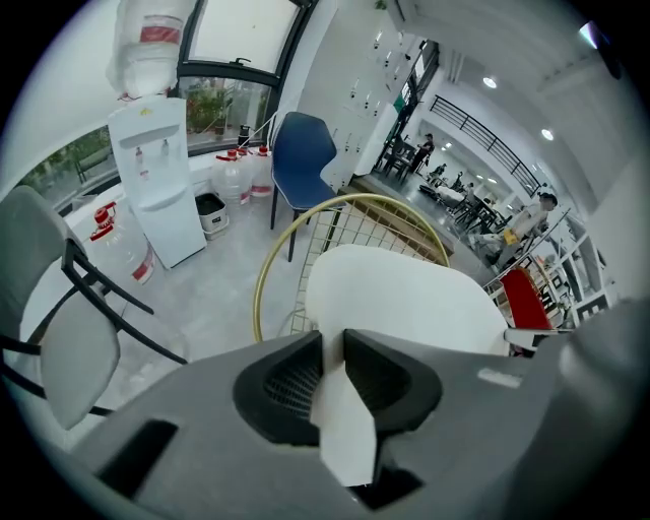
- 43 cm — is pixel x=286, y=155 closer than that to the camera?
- No.
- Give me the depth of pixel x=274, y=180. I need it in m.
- About 0.852 m.
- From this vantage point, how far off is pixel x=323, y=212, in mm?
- About 1569 mm.
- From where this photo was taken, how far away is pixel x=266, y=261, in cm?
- About 27.2 cm.
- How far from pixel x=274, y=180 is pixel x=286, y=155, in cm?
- About 16.6 cm.
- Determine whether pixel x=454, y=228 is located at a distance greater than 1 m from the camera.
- Yes.
